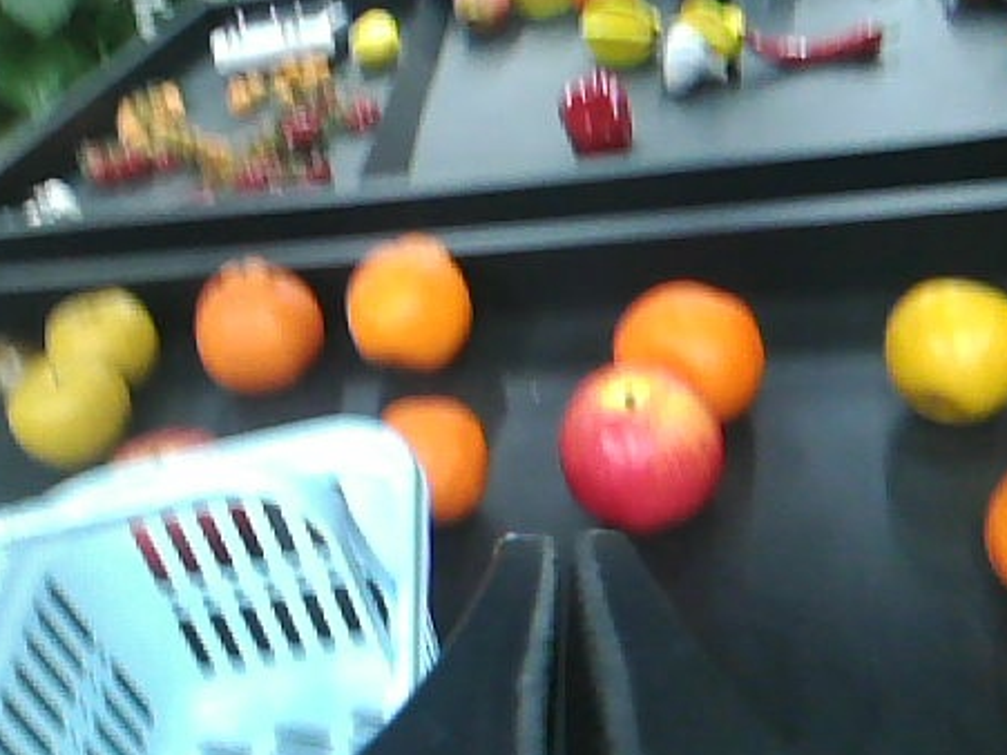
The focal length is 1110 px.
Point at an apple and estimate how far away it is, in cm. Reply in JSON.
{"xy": [641, 441], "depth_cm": 62.4}
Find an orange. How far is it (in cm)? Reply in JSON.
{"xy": [691, 329], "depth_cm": 69.2}
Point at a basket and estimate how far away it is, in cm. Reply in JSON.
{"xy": [190, 631], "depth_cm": 60.0}
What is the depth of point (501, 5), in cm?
147.4
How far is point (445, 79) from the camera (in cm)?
138.3
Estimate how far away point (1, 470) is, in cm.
84.5
